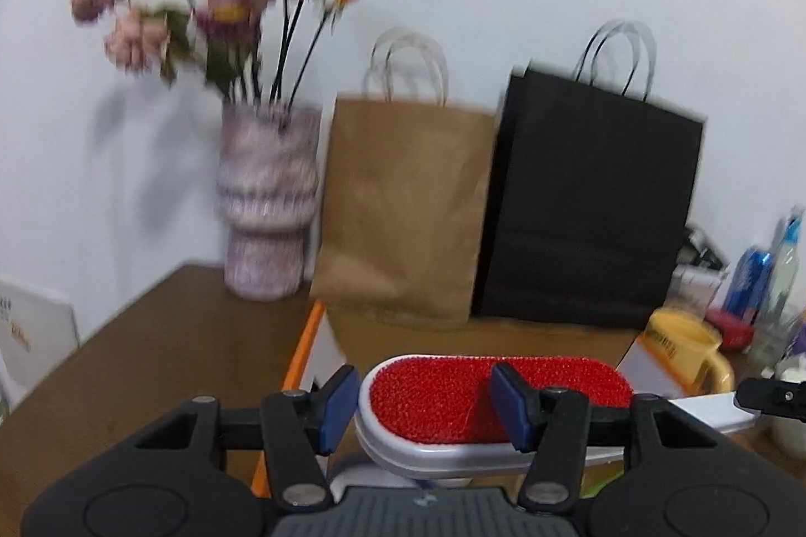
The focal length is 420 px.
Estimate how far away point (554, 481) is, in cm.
6.3
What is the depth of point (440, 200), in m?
0.494
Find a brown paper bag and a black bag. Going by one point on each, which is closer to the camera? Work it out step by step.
Brown paper bag: at (406, 180), depth ~ 49.4 cm
Black bag: at (594, 170), depth ~ 44.6 cm
Depths: 44.6 < 49.4
Closer: black bag
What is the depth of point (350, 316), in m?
0.364
